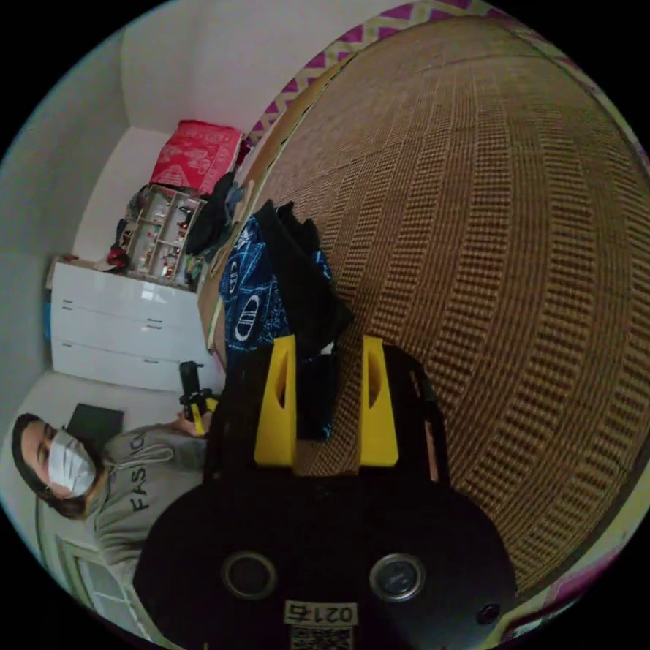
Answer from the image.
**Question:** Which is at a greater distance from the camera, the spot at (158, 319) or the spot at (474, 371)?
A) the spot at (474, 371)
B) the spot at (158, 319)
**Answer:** B

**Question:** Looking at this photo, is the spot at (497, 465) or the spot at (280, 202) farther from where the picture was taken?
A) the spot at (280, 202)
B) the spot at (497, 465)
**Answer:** A

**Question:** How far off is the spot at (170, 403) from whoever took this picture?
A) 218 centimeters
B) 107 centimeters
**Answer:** A

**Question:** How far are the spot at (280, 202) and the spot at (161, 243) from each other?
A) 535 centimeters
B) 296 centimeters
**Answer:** B

